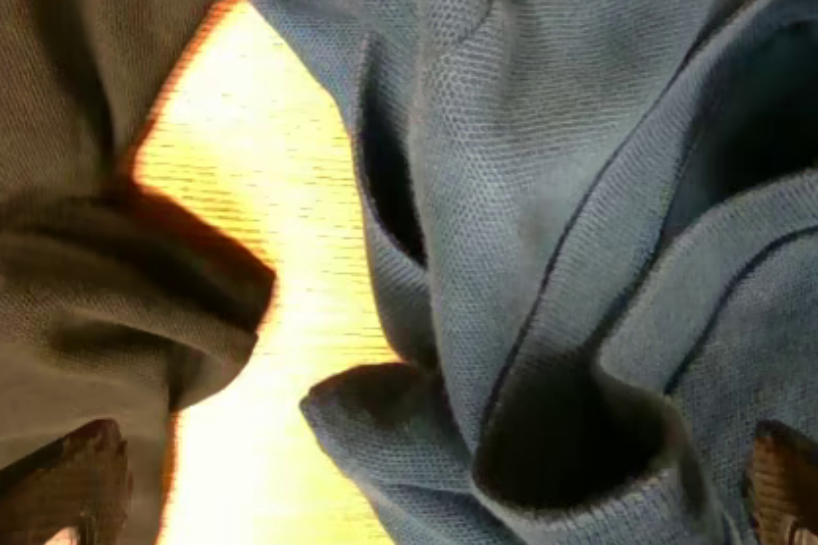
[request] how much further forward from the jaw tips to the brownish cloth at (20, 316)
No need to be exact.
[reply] 5 centimetres from the fingertips.
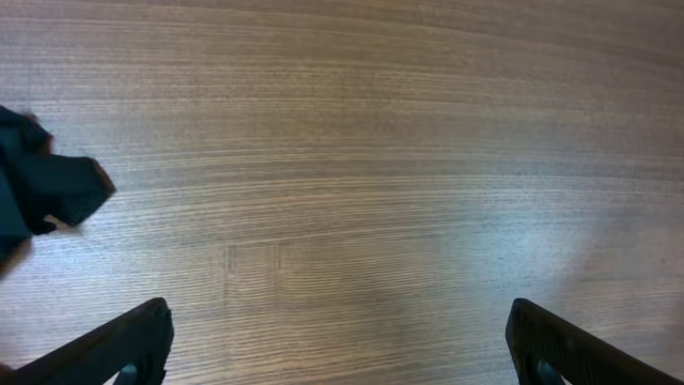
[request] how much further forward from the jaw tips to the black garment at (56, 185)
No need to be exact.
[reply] 13 centimetres from the fingertips.
